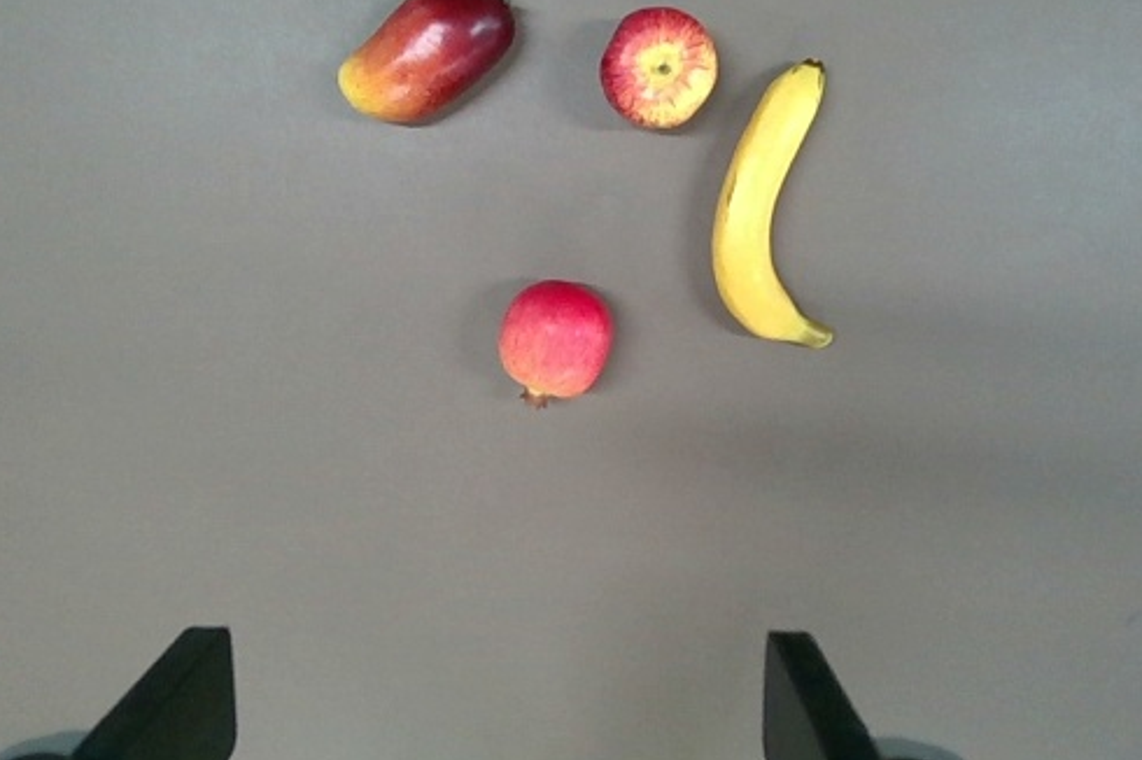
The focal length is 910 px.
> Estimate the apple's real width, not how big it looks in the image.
6.9 cm
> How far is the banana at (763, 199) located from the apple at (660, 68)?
10.9 cm
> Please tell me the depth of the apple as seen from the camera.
55.2 cm
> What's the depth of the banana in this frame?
58.7 cm
